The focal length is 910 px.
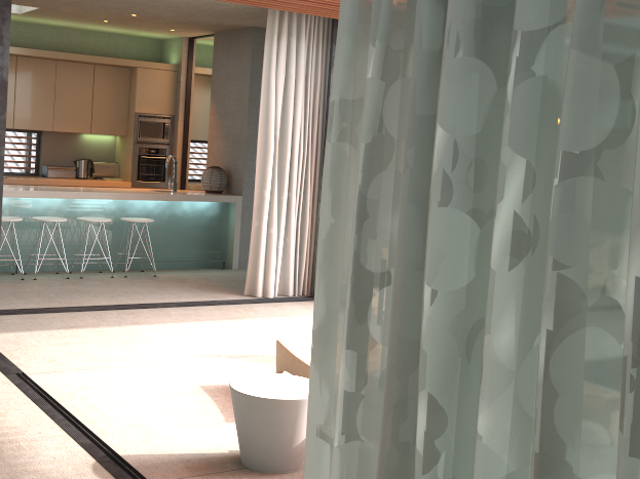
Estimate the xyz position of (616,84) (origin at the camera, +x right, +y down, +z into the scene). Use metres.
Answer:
(0.52, -0.27, 1.60)

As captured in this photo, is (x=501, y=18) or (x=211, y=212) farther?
(x=211, y=212)

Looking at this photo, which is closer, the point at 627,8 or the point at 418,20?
the point at 627,8

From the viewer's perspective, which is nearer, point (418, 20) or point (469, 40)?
point (469, 40)

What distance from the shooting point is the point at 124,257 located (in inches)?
410

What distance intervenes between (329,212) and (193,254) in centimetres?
884

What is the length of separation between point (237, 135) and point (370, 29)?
9068 mm

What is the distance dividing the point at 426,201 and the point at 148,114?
1083cm

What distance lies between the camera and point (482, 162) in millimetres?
1832

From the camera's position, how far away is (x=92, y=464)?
434 centimetres

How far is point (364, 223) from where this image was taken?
2132 millimetres

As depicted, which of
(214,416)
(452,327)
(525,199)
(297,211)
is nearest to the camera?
(525,199)

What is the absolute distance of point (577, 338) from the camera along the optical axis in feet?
5.38

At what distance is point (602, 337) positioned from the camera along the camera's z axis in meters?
1.67

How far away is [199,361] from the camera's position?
6.53 meters

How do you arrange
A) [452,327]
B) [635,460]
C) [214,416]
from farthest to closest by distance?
[214,416]
[452,327]
[635,460]

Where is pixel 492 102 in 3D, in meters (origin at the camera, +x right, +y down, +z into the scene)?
(0.35, -0.28, 1.83)

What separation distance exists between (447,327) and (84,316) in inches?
250

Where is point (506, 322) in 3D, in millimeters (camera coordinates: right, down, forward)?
(354, 157, 1750)

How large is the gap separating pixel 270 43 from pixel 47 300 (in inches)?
130

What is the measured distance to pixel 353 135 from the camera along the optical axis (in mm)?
2211

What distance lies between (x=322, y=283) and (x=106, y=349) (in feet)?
15.7

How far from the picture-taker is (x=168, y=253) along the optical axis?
35.2 ft
